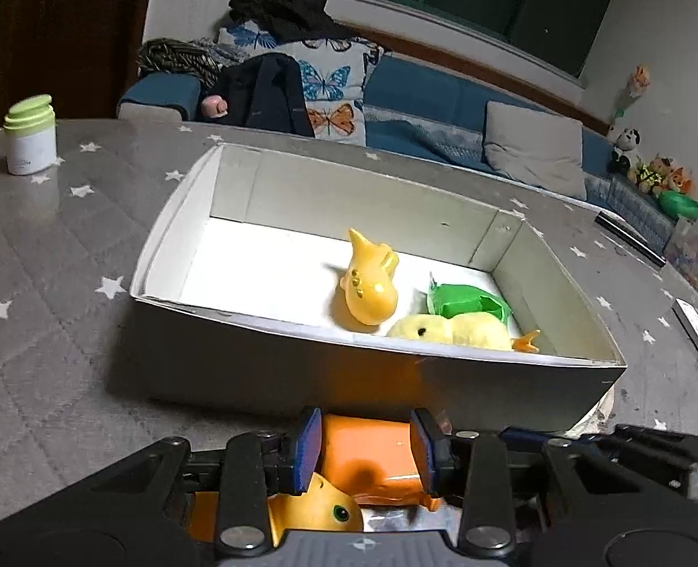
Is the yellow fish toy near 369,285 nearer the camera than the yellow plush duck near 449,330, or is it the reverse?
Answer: yellow plush duck
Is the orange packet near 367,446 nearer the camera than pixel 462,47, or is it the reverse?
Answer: orange packet near 367,446
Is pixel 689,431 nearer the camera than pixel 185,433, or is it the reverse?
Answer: pixel 185,433
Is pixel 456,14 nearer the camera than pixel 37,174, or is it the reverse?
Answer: pixel 37,174
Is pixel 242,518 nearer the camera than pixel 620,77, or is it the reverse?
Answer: pixel 242,518
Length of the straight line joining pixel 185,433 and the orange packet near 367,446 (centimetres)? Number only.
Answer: 9.3
